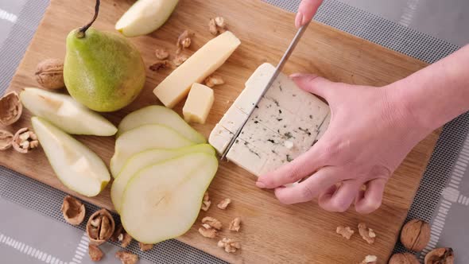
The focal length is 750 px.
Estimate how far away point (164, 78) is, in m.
0.875
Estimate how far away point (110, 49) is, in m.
0.786
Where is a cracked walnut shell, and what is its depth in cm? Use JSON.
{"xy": [100, 227], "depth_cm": 85.6}
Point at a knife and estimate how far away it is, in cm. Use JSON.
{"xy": [268, 85], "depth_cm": 84.6}
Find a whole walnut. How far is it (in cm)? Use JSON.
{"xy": [415, 234], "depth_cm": 86.0}
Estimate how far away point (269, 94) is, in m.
0.853
